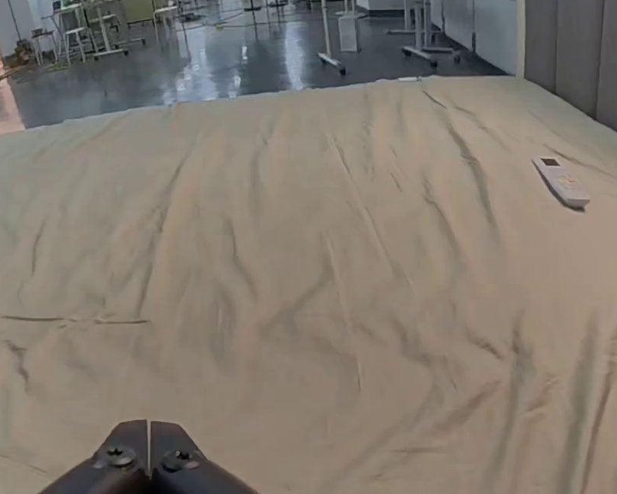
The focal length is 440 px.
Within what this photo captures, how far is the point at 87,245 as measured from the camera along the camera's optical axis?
51.7cm

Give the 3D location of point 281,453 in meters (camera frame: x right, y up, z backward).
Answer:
(-0.012, -0.152, -0.304)

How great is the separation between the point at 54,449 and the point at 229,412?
0.147 metres

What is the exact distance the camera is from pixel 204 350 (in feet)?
1.258

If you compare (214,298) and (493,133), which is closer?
(214,298)

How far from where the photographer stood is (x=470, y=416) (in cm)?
33.2

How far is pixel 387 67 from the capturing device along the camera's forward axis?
3209mm

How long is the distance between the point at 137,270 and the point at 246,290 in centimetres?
13.5

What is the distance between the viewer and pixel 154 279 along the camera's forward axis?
18.16 inches

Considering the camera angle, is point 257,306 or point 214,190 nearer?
point 257,306

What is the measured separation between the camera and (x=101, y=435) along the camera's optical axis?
299 millimetres

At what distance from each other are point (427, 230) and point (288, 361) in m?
0.256

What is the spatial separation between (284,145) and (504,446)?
0.594 metres

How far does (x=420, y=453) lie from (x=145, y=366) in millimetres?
245

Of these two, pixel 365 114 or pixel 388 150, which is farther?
pixel 365 114

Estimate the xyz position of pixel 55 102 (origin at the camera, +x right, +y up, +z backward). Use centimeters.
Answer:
(-221.5, 135.4, -333.6)

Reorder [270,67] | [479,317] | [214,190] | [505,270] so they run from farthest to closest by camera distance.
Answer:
1. [270,67]
2. [214,190]
3. [505,270]
4. [479,317]

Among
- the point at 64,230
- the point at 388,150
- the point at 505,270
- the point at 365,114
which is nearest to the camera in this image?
the point at 505,270

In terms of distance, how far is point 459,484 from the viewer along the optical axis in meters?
0.285

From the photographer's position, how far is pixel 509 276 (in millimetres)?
467

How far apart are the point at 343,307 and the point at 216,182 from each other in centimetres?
31.9

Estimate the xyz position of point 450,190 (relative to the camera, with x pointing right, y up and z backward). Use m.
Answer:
(0.206, 0.077, -0.615)

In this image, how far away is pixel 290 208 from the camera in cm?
58.3
